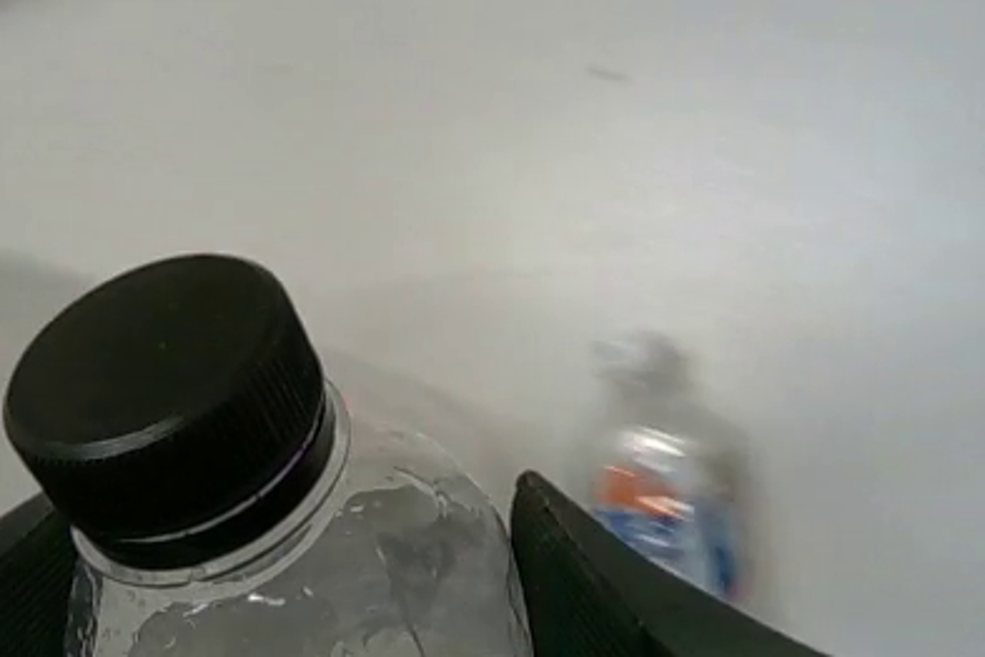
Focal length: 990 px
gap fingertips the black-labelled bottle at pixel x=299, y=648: 4.3 cm
